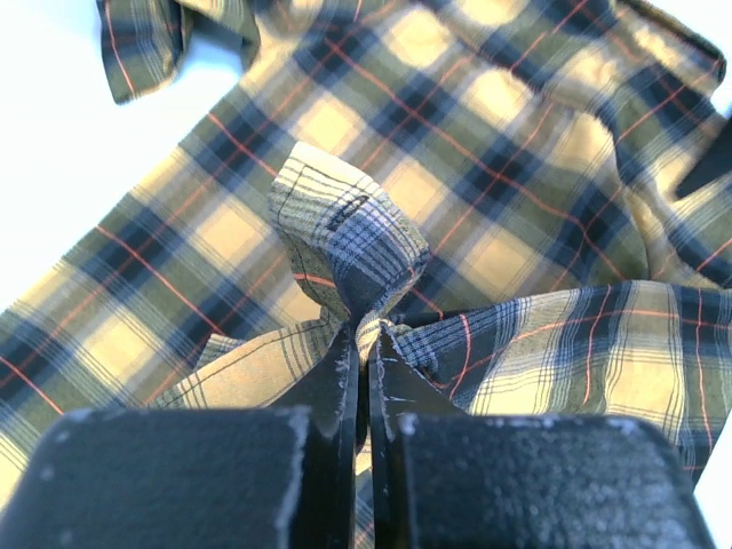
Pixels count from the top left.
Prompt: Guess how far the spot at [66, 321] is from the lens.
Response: 378 mm.

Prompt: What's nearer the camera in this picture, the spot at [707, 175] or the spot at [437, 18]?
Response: The spot at [707, 175].

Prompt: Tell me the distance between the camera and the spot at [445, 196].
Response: 401 mm.

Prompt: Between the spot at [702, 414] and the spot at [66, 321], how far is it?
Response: 526 mm.

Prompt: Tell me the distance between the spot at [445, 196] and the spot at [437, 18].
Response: 187 mm.

